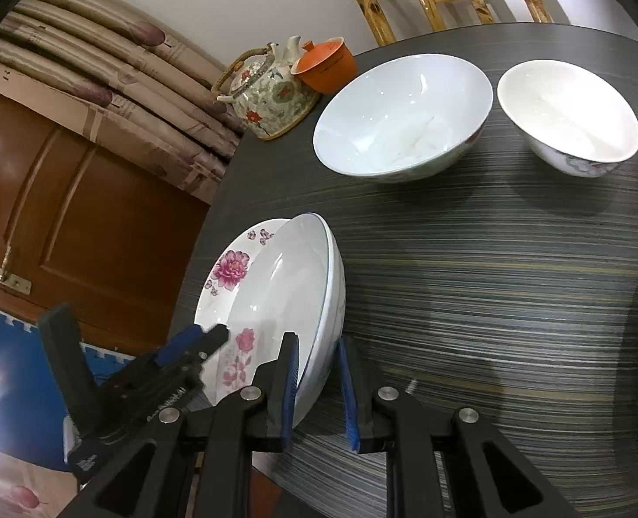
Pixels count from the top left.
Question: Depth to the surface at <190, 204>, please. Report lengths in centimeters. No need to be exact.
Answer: 89

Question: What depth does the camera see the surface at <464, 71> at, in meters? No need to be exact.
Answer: 0.15

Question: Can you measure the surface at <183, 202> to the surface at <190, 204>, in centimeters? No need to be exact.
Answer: 3

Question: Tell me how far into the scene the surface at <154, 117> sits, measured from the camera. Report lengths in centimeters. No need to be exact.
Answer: 59

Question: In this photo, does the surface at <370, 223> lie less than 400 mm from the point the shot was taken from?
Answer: Yes

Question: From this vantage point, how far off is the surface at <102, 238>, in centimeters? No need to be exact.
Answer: 66

